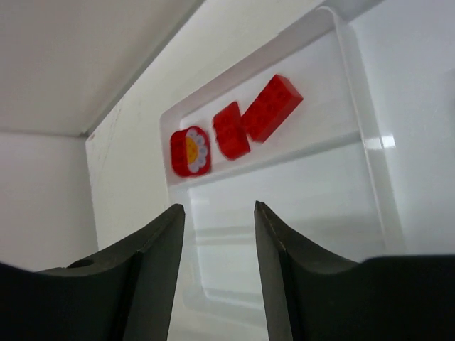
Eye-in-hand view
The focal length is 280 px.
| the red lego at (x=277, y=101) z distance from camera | 26.7 cm. |
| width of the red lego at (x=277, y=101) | 3.5 cm. |
